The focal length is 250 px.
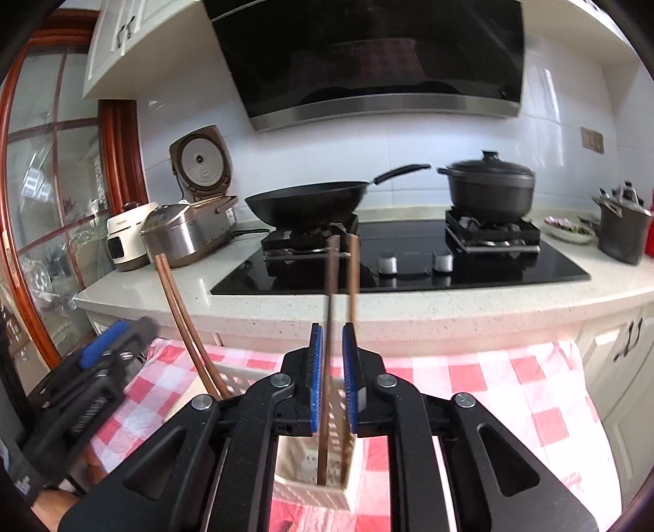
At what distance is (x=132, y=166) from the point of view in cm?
90.3

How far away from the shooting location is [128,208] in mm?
721

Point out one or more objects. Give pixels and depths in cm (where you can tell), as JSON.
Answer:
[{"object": "basket", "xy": [315, 487]}, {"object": "lidded pot", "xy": [490, 188], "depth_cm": 42.1}, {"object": "black wok", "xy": [306, 204], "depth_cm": 49.5}]

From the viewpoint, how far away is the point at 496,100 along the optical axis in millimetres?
517

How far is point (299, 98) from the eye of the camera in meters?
0.631

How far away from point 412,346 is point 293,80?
0.742 metres

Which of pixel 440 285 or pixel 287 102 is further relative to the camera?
pixel 287 102

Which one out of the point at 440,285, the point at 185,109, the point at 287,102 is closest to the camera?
the point at 440,285

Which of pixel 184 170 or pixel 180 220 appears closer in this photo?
pixel 180 220

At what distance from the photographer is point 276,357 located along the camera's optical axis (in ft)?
1.371

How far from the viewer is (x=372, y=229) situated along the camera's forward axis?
72.2cm

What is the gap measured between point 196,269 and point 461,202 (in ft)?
2.306

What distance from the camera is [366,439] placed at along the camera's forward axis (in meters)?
0.257

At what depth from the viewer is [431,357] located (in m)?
0.363

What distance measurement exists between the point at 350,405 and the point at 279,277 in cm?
44.1

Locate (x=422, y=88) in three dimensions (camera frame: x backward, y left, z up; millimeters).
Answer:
(-558, -272, 530)

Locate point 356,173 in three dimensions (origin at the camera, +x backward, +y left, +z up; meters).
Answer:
(-0.822, -0.095, 0.333)

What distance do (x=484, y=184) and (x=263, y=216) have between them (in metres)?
0.496
